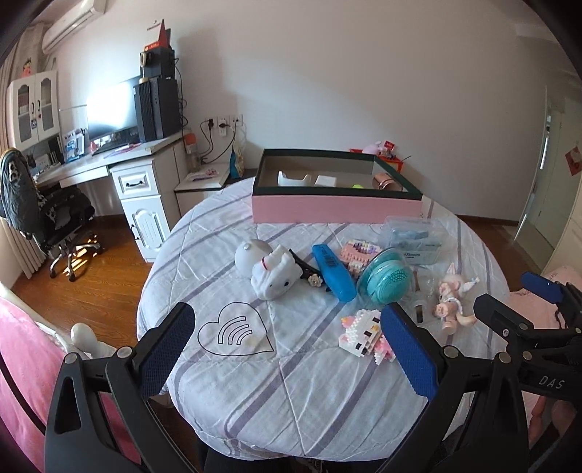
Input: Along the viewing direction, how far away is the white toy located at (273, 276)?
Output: 8.1 in
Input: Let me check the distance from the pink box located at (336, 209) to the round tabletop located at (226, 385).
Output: 11.0 in
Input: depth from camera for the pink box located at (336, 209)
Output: 13.2 in
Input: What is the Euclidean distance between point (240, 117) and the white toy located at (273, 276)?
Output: 55.4 in
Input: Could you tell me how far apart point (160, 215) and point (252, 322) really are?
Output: 44.6 in
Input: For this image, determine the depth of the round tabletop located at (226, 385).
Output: 5.8 in
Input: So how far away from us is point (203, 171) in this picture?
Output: 52.6 in
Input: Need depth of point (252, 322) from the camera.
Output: 7.8 in
